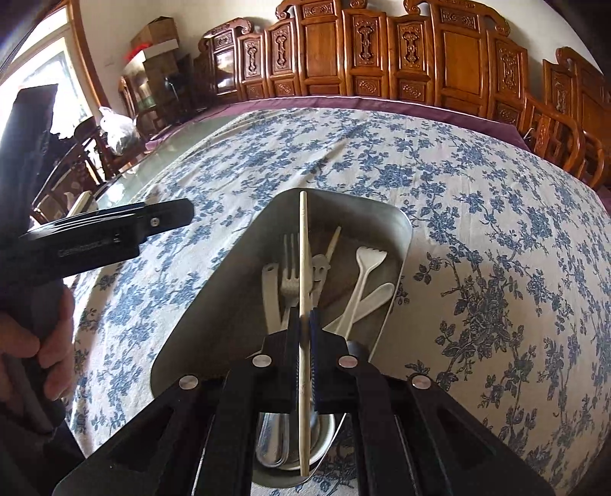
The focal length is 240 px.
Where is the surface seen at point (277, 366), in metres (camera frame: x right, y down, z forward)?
(-0.010, 0.039, 0.079)

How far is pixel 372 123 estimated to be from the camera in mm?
408

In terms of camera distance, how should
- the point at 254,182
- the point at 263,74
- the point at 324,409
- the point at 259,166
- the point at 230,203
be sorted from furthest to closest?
the point at 263,74 > the point at 259,166 > the point at 254,182 > the point at 230,203 > the point at 324,409

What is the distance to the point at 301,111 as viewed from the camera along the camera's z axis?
0.508m

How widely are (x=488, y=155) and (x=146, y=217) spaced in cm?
49.6

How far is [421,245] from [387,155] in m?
0.184

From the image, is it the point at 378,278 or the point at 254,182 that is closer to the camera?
the point at 378,278

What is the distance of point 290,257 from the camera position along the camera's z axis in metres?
0.211

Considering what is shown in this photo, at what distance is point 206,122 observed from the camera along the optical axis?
2.175 feet

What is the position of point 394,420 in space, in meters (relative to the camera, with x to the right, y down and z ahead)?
(0.025, 0.045, 0.050)

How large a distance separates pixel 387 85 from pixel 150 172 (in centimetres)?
105.6

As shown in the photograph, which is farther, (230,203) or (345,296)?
(230,203)

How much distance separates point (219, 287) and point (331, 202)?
0.119 meters

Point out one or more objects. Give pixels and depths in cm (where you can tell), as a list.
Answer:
- metal tray (401, 244)
- pale chopstick (304, 267): 14.5 cm

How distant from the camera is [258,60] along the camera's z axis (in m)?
1.027

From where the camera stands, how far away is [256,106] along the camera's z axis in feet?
3.479

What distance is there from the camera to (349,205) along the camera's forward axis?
0.198 m

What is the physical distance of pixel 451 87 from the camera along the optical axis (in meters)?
0.688
